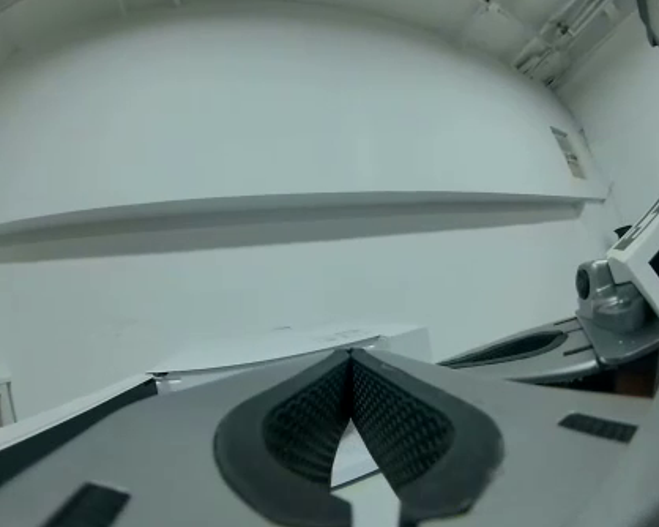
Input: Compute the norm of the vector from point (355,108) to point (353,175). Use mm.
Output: 376 mm
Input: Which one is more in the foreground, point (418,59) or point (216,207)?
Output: Point (216,207)
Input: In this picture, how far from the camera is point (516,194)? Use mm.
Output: 1107 mm
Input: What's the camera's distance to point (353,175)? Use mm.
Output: 886 mm
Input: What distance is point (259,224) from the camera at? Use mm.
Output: 922 mm
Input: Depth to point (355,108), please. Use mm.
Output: 952 mm
